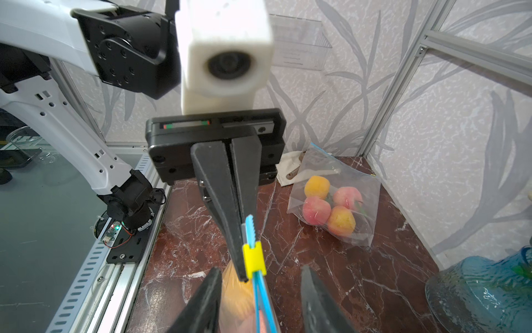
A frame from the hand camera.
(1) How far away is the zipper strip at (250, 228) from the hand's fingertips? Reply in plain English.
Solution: The straight-line distance between the gripper tips and the zipper strip at (250, 228) is 23 millimetres.
